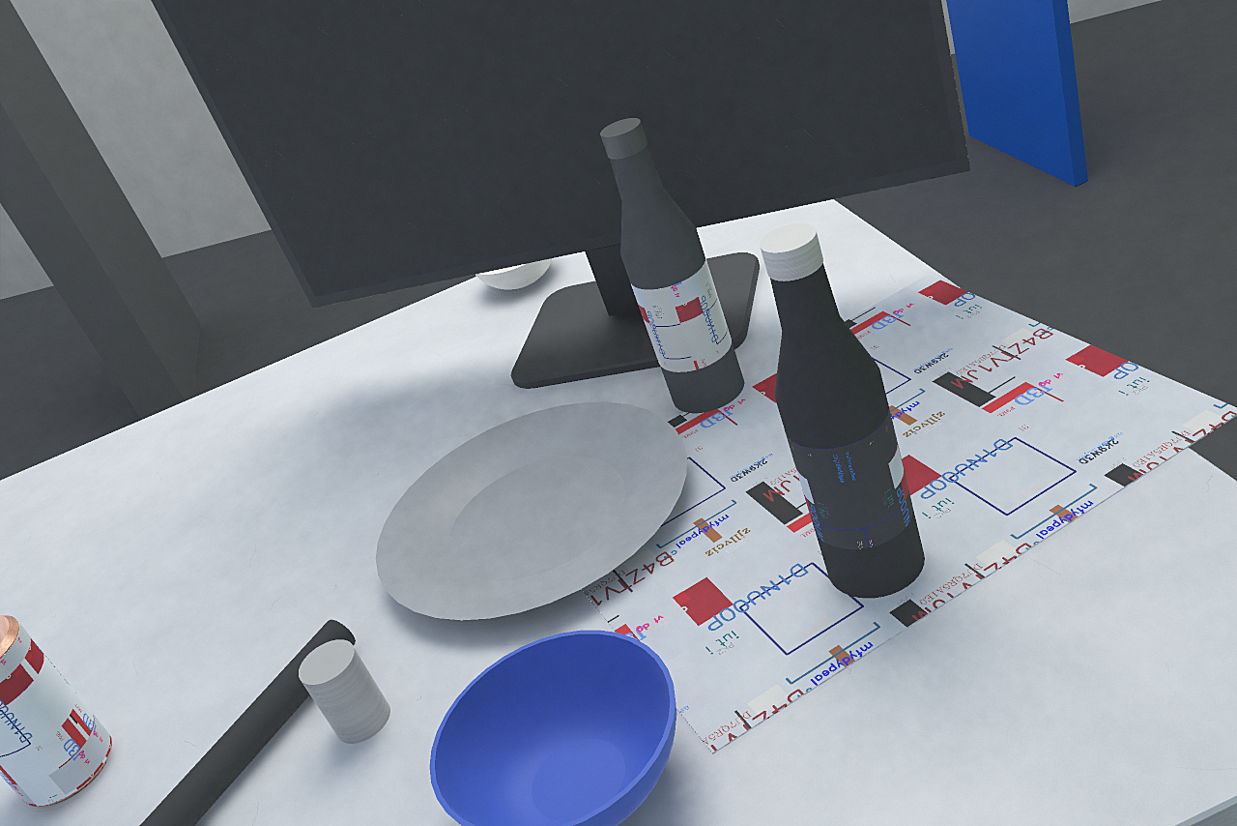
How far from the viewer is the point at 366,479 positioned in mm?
1016

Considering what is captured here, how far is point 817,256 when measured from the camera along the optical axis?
60.9 centimetres

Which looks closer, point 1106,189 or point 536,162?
point 536,162

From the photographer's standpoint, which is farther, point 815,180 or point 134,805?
point 815,180

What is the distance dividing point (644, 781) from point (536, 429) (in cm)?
41.6

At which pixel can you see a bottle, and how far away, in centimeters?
[671, 280], 86.9 centimeters

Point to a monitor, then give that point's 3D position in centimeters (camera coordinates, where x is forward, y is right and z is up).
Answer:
(517, 119), at (98.9, -8.5, 24.6)

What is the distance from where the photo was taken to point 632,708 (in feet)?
2.232

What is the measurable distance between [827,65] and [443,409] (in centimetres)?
44.7

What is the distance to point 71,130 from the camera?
10.063 feet

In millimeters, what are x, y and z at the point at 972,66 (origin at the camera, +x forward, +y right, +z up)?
(2750, 825, 807)

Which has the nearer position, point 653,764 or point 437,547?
point 653,764

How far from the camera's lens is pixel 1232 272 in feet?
6.946

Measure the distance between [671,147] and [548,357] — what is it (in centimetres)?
22.1

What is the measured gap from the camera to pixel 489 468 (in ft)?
3.115

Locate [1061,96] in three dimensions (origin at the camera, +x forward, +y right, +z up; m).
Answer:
(2.443, 0.917, 0.655)

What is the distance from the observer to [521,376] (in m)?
1.057

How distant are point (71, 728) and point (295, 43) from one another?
1.851ft

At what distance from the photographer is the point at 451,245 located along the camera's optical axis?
42.30 inches
